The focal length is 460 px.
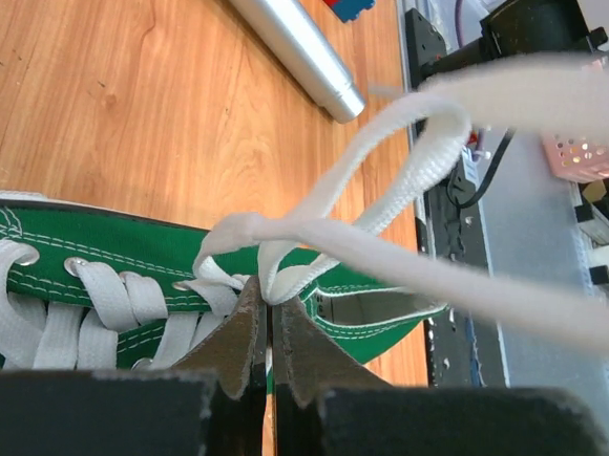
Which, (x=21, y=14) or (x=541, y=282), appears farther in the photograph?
(x=541, y=282)

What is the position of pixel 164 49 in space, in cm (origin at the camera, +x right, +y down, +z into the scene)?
(-7.5, -9.6, 24.0)

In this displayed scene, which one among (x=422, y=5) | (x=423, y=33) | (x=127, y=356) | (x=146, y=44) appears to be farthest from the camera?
(x=422, y=5)

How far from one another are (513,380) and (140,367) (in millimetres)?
408

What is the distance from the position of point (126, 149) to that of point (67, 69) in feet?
0.139

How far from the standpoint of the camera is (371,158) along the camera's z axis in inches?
14.30

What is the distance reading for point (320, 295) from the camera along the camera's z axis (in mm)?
195

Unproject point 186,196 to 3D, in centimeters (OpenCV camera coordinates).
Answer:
(-5.9, -1.6, 22.5)

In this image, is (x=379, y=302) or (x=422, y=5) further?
(x=422, y=5)

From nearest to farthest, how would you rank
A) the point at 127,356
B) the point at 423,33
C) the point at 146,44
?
the point at 127,356 → the point at 146,44 → the point at 423,33

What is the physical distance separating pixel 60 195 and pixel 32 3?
89 mm

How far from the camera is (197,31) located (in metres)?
0.261

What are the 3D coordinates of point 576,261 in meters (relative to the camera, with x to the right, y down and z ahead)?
(0.420, 0.052, 0.726)

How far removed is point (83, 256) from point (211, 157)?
0.380ft

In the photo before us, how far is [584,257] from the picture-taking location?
0.760m

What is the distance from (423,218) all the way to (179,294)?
0.294m

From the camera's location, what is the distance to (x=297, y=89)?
317 mm

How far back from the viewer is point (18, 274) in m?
0.122

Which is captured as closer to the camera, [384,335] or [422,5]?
[384,335]

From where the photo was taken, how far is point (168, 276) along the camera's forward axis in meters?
0.154

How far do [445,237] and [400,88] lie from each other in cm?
14.7

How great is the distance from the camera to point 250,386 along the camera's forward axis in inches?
2.72

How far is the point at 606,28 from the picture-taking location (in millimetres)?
351
